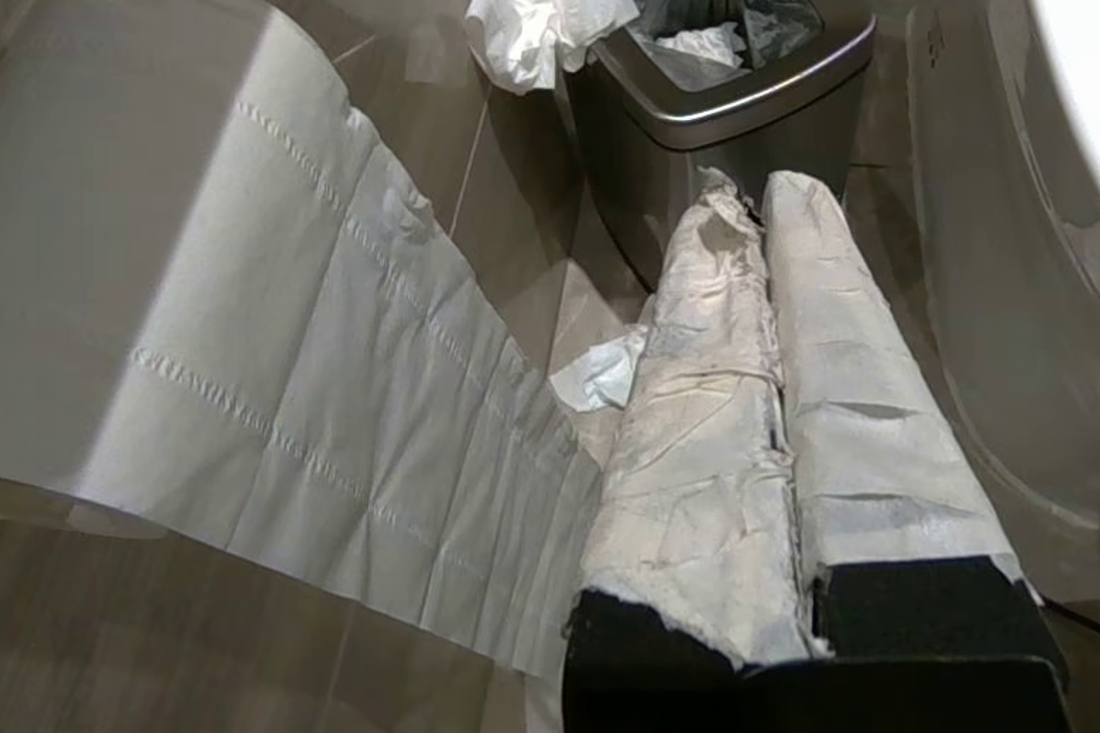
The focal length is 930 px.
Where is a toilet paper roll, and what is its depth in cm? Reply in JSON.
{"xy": [168, 331], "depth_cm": 17.0}
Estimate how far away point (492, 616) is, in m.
0.351
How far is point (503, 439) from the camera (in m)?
0.346
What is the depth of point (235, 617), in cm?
36.1
